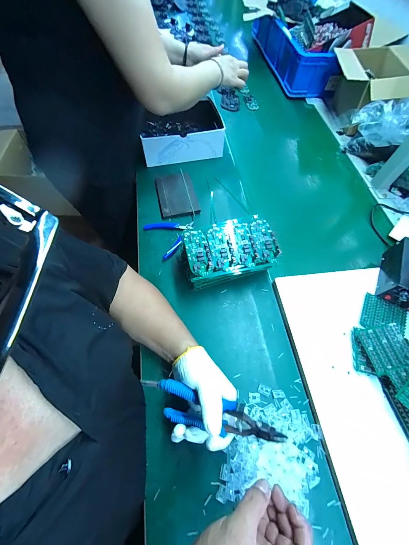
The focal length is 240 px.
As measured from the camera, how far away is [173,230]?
0.60 m

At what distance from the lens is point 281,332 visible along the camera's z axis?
501mm

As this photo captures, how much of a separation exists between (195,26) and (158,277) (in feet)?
4.52

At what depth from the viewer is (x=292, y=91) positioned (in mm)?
959

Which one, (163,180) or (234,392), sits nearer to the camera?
(234,392)

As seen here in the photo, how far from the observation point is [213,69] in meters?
0.57

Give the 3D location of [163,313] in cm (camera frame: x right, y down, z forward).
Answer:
(-7.5, 7.4, 43.4)

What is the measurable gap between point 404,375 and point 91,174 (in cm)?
81.1

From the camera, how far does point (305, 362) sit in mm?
470

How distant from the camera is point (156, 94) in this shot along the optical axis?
45.3 centimetres

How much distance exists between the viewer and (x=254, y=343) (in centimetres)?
48.3

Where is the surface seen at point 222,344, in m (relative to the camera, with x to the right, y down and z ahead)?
(0.036, 0.146, 0.485)

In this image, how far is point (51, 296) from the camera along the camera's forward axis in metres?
0.24

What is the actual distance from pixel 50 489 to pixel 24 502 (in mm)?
21

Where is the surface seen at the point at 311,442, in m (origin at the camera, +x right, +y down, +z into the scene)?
(0.180, 0.286, 0.403)

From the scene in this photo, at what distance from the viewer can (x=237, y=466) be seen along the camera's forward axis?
1.243 ft

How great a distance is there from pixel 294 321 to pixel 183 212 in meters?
0.37

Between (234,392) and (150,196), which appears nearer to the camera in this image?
(234,392)

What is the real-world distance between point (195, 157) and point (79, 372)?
650mm

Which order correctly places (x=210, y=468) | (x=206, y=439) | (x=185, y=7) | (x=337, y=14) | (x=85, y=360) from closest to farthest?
(x=85, y=360) → (x=206, y=439) → (x=210, y=468) → (x=337, y=14) → (x=185, y=7)

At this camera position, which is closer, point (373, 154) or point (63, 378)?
point (63, 378)

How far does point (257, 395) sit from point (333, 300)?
0.26 meters

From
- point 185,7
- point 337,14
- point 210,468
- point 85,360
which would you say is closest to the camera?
point 85,360
